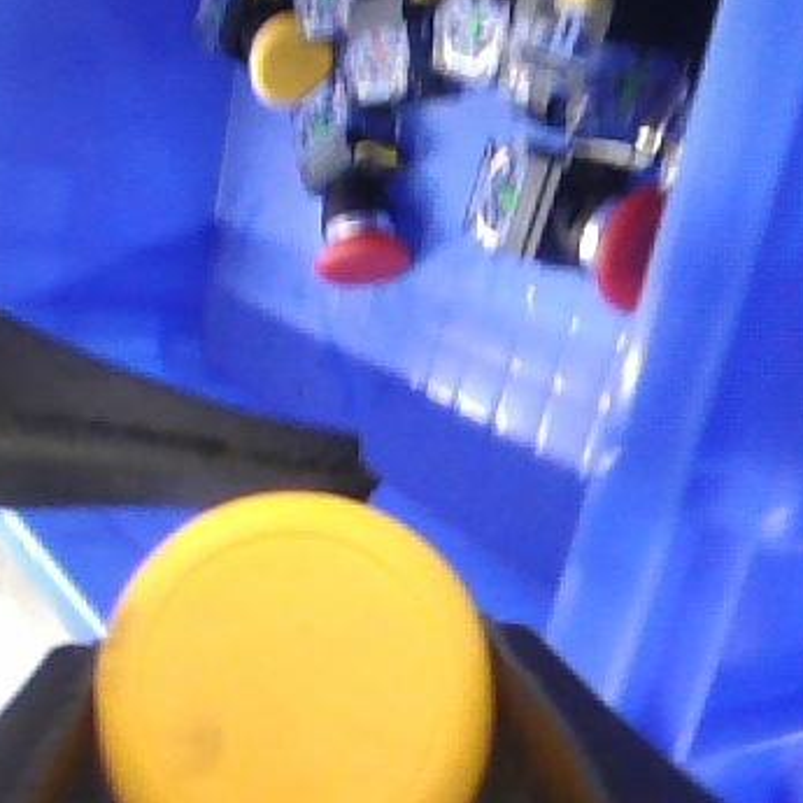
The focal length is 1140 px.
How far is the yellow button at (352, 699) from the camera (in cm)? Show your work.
Real span ≈ 3.4 cm
Endpoints: (96, 699), (492, 699)
Span in pixels = 492 − 96 = 396 px
Depth = focal length × real span ÷ span in pixels = 1140 × 3.4 ÷ 396 = 9.8 cm
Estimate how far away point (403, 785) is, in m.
0.10
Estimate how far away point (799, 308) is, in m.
0.15
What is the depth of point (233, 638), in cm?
10.1
